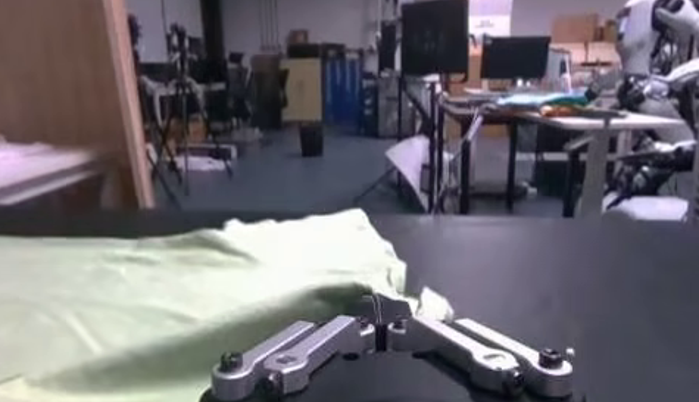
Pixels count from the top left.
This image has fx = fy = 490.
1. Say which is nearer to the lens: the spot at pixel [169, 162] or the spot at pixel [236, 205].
The spot at pixel [236, 205].
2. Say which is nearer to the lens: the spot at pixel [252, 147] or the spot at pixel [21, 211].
The spot at pixel [21, 211].
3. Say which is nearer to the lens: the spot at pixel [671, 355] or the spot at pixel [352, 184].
The spot at pixel [671, 355].
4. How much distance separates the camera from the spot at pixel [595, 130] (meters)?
About 1.37 meters.
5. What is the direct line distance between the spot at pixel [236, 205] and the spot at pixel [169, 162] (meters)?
About 1.27 meters.
